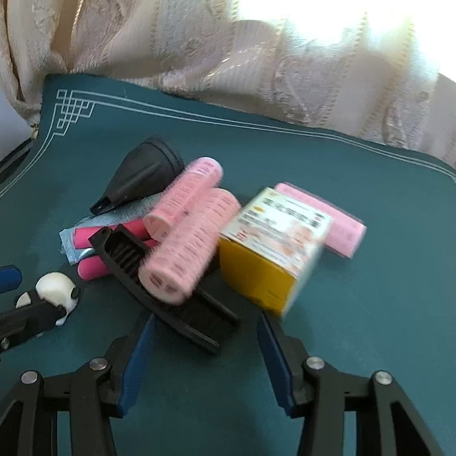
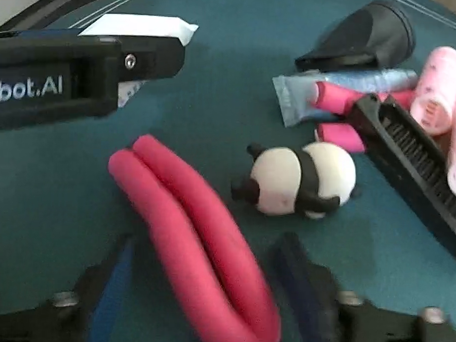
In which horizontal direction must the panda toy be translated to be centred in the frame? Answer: Left
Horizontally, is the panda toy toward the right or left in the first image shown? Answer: Left
